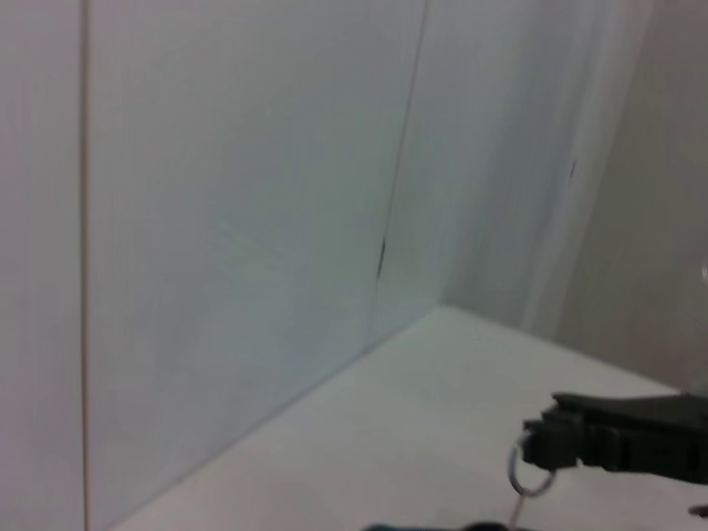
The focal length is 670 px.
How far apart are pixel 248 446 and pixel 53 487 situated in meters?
0.204

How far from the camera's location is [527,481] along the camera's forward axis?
2.086ft

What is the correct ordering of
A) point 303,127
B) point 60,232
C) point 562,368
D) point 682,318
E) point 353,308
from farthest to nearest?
point 682,318, point 562,368, point 353,308, point 303,127, point 60,232

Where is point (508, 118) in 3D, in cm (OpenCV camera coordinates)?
(22.1, -20.7, 93.0)

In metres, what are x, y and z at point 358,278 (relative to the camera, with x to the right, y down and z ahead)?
(0.013, 0.010, 0.715)

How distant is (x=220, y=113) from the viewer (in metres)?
0.450

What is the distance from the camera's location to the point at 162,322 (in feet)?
1.558

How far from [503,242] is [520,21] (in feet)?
1.257

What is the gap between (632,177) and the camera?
1.626 meters

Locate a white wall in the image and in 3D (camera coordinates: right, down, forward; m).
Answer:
[245,221], at (-0.078, -0.036, 0.513)

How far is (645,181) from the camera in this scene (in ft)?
5.314

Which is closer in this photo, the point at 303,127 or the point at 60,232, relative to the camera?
the point at 60,232

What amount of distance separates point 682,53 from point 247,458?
4.667ft

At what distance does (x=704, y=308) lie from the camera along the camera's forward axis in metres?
1.640

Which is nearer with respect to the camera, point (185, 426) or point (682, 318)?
point (185, 426)

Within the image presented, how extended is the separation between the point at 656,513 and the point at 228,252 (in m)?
0.455

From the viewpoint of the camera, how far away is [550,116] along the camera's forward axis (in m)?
1.096

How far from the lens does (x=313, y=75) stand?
0.522 meters
